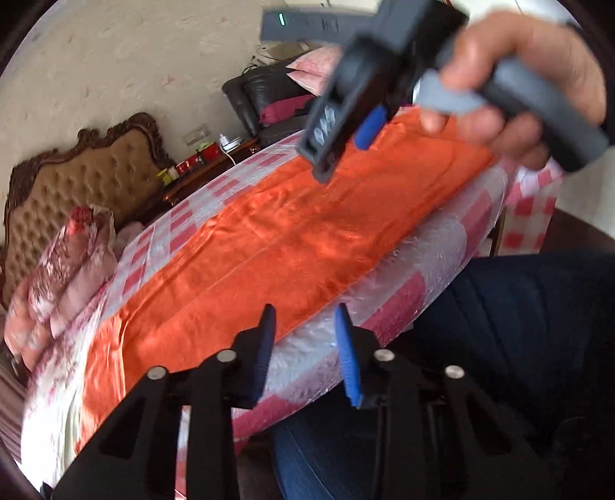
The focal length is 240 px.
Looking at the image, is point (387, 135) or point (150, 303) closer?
point (150, 303)

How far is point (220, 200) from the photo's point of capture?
0.41 m

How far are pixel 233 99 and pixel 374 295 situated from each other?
150.1 centimetres

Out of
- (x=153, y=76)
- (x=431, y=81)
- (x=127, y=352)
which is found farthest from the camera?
(x=153, y=76)

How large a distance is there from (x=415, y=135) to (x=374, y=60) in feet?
0.82

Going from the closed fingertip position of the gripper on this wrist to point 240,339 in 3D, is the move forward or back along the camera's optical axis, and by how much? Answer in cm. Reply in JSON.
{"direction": "back", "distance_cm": 4.1}

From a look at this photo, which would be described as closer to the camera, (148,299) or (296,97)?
(148,299)

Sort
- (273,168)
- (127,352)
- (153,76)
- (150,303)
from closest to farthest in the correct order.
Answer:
(127,352) → (150,303) → (273,168) → (153,76)

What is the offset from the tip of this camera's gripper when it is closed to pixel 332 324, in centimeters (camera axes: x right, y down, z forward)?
(1.6, 0.9, 1.0)

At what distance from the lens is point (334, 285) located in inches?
6.27

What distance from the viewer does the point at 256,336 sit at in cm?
9.1

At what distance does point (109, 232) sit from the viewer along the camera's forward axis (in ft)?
3.14

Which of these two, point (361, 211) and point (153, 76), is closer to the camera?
point (361, 211)

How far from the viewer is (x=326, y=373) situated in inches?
5.24

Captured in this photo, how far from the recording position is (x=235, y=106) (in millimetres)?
1206

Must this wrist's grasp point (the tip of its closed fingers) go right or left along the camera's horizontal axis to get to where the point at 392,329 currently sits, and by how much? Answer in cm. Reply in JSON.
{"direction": "right", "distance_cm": 5.9}

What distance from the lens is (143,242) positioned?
464 mm

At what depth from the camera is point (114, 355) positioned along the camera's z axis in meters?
0.19

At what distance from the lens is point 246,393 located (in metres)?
0.06

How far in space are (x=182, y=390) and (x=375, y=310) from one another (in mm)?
114

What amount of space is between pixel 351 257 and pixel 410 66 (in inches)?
5.24

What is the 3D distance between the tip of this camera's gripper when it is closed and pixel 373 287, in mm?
48

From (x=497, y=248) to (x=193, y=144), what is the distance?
1670 millimetres

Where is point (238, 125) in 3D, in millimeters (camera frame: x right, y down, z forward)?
(-468, -879, 1429)

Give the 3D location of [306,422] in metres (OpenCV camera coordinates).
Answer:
(0.000, 0.164, 0.188)

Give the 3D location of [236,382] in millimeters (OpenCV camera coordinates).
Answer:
(-23, 43, 68)

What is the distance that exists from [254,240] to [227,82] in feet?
5.01
